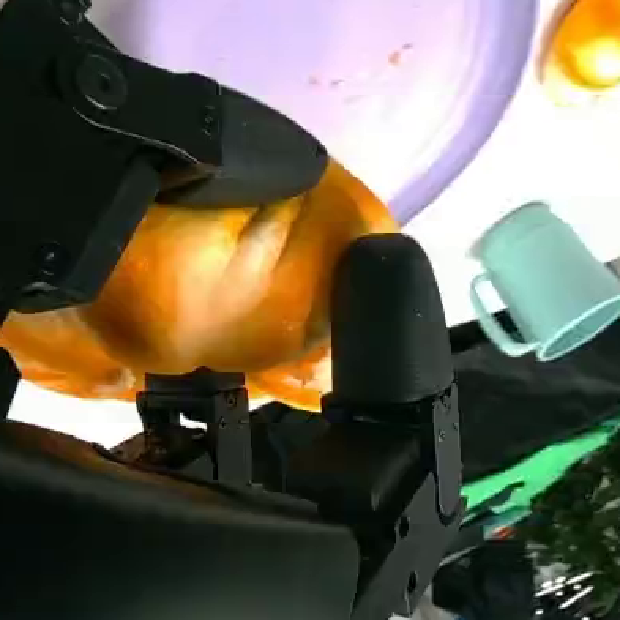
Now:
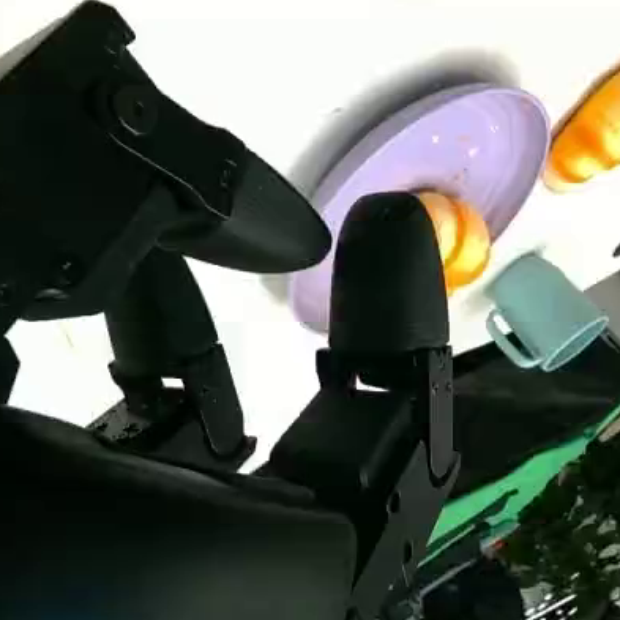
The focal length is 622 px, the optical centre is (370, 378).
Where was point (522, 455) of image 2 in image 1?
[532, 446]
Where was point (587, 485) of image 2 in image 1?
[614, 468]
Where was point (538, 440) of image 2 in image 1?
[552, 431]
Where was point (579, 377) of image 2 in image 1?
[604, 362]
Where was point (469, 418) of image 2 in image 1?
[471, 400]
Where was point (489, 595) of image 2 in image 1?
[500, 573]
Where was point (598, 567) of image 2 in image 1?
[618, 552]
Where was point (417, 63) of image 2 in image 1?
out of view
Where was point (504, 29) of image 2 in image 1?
out of view
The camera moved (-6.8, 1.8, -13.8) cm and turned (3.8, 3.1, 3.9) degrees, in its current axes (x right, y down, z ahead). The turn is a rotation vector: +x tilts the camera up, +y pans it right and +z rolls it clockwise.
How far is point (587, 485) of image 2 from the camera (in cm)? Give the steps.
Match in image 1: (614, 468)
Lens distortion: small
Without the rotation = (614, 468) rotated by (-3.8, -3.1, -3.9) degrees = (585, 493)
Parallax in y = 493 - 485 = 8 px, too small to triangulate
Estimated depth ~ 411.2 cm
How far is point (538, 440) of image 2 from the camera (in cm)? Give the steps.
Match in image 1: (552, 431)
Lens distortion: small
Without the rotation = (552, 431) rotated by (-3.8, -3.1, -3.9) degrees = (522, 460)
Parallax in y = 460 - 440 = 20 px
Pixels from centre = 460 - 378 = 82 px
Depth = (focal length * move down - pixels from centre * move ahead) / parallax = (622 * 1.8 - 82 * (-13.8)) / 20 = (1119.6 - (-1131.6)) / 20 = 2251.2 / 20 = 112.6 cm
